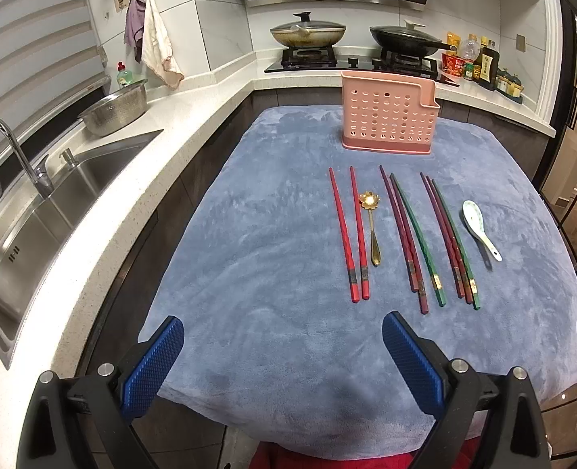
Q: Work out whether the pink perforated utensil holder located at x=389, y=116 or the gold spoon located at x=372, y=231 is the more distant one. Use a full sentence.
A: Between the gold spoon located at x=372, y=231 and the pink perforated utensil holder located at x=389, y=116, the one that lies farther from the camera is the pink perforated utensil holder.
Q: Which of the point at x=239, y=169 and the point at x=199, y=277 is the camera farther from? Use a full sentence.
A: For the point at x=239, y=169 versus the point at x=199, y=277, the deeper object is the point at x=239, y=169.
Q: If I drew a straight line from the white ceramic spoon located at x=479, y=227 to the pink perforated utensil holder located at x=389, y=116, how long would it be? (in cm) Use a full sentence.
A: The Euclidean distance from the white ceramic spoon located at x=479, y=227 to the pink perforated utensil holder located at x=389, y=116 measures 24.1cm.
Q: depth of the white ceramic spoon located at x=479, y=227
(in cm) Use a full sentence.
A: The camera depth at the white ceramic spoon located at x=479, y=227 is 28.5cm.
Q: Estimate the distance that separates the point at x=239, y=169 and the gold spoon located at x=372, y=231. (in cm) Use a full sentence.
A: The 3D distance between the point at x=239, y=169 and the gold spoon located at x=372, y=231 comes to 26.1cm.
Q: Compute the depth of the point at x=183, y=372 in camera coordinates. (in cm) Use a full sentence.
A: The point at x=183, y=372 sits 21.9cm from the camera.
